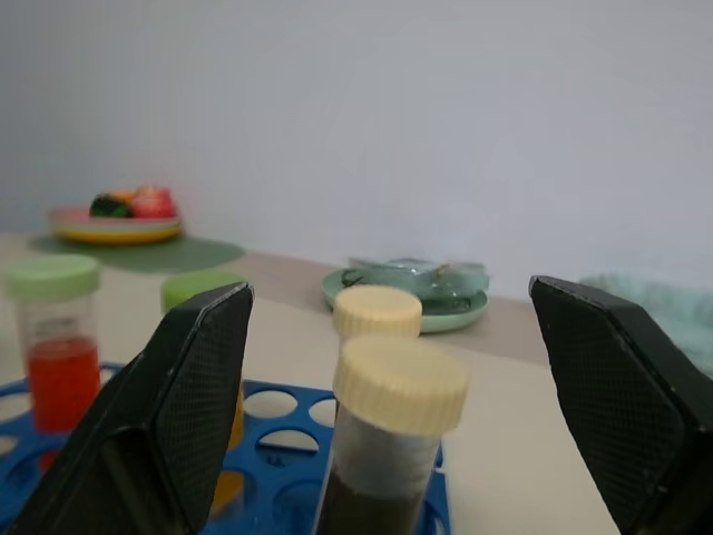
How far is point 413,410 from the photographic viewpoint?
97 millimetres

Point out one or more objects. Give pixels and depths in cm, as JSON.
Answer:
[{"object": "cream-capped dark tube", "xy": [393, 440], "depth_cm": 10.1}]

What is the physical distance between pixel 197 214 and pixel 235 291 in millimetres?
719

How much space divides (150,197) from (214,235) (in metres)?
0.123

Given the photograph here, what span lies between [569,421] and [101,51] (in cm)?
93.6

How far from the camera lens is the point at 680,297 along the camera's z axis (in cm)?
43.2

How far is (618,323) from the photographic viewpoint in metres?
0.070

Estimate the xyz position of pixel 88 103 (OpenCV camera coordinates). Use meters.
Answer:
(-0.481, -0.299, 0.799)

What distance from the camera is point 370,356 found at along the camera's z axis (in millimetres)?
109

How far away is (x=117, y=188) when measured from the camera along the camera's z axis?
31.79 inches

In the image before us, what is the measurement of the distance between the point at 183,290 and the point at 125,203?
2.085 ft

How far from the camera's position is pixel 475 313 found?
1.490ft

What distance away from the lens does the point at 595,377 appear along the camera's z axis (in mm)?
75

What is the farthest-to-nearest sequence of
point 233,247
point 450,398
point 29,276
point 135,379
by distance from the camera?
1. point 233,247
2. point 29,276
3. point 450,398
4. point 135,379

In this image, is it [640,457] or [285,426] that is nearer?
[640,457]

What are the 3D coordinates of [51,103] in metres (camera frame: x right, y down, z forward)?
(-0.570, -0.311, 0.828)

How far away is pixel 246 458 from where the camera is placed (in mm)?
176

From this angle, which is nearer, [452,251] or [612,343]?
[612,343]
